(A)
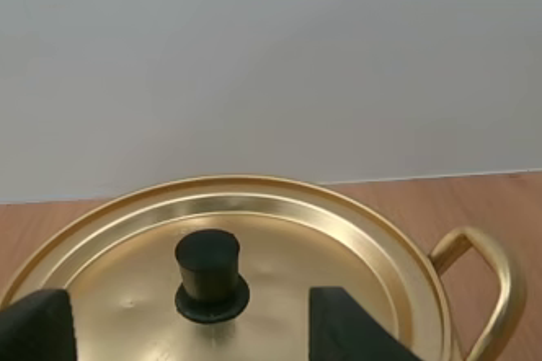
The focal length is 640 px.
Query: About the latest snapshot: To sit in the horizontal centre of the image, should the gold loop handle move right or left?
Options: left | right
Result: left
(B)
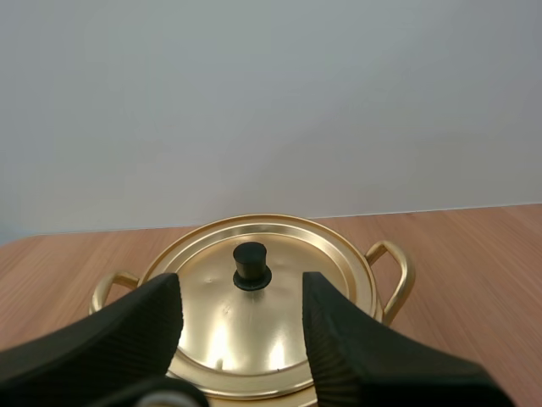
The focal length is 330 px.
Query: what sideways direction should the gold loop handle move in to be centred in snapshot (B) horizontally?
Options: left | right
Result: left
